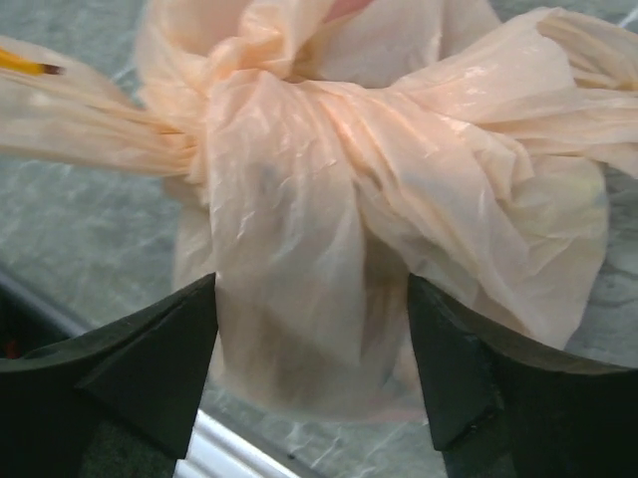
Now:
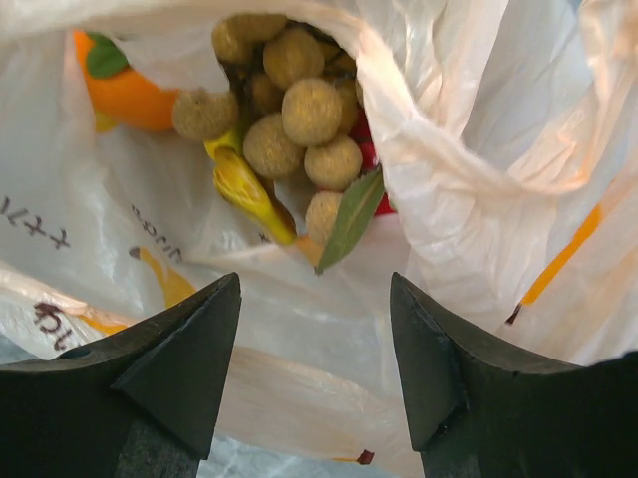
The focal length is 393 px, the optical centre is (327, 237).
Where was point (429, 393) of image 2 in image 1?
on the gripper
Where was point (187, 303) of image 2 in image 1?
on the gripper
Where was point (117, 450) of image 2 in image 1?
on the gripper
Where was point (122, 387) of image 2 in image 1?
on the gripper
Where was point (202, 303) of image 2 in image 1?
on the gripper
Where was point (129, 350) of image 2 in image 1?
on the gripper
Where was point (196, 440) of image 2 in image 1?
on the gripper
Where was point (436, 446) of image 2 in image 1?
on the gripper
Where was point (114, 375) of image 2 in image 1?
on the gripper
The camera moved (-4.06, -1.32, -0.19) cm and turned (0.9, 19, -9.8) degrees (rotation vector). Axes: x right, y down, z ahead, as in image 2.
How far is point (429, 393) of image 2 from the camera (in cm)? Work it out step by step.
In image 1: it moves with the camera, so can't triangulate
Estimated depth ~ 9.1 cm
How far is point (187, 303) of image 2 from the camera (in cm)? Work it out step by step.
In image 1: it moves with the camera, so can't triangulate
Estimated depth ~ 11.2 cm
